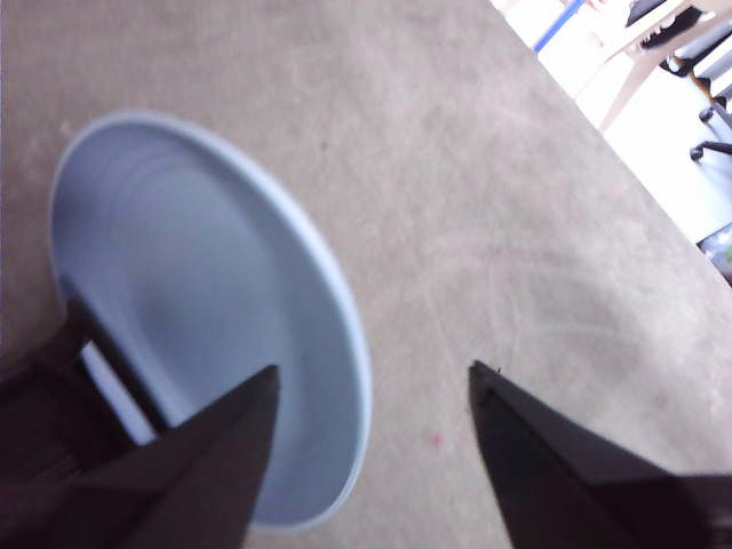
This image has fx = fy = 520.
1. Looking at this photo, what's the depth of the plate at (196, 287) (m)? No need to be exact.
0.25m
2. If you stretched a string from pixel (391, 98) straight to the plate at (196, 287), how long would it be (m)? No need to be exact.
0.34m
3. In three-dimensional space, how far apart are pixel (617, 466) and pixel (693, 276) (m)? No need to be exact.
0.65m
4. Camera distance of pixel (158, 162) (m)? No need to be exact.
0.23m
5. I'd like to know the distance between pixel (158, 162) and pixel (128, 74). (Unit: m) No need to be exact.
0.22m
